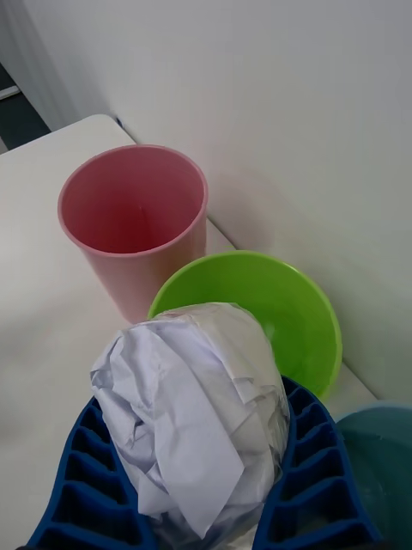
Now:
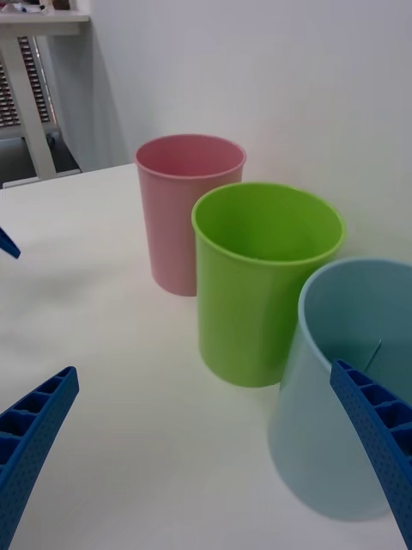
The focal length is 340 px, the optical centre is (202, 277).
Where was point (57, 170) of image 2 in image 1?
out of view
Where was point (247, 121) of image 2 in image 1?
[203, 98]
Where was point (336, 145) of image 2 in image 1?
[325, 171]
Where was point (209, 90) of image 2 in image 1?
[145, 37]
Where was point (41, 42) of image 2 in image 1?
out of view
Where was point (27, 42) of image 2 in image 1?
out of view
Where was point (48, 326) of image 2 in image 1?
[12, 394]
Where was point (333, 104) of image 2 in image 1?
[322, 116]
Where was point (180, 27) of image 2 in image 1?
out of view
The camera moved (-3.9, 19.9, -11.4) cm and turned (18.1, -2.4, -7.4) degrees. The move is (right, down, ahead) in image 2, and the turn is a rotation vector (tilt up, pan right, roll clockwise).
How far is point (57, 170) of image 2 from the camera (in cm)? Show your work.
In image 1: out of view, so can't triangulate
Depth by eye ≈ 273.1 cm
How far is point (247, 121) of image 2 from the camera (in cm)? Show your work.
In image 1: (203, 98)
Lens distortion: small
Corrected for the turn = (203, 98) rotated by (-18.1, 2.4, 7.4) degrees = (231, 221)
Shift in y = 221 - 121 = 100 px
Pixels from centre = 221 - 277 = -56 px
Depth = (focal length · move down - pixels from centre · move ahead) / shift = (340 · 19.9 - (-56) · (-11.4)) / 100 = (6766 - 638.4) / 100 = 6127.6 / 100 = 61.3 cm
